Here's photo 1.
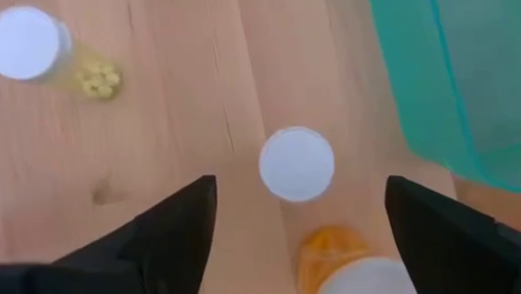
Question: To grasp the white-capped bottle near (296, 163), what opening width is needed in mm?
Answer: 25

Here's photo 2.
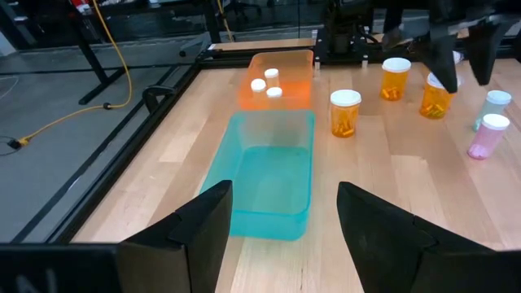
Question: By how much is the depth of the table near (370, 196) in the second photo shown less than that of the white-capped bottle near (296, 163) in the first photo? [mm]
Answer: 28

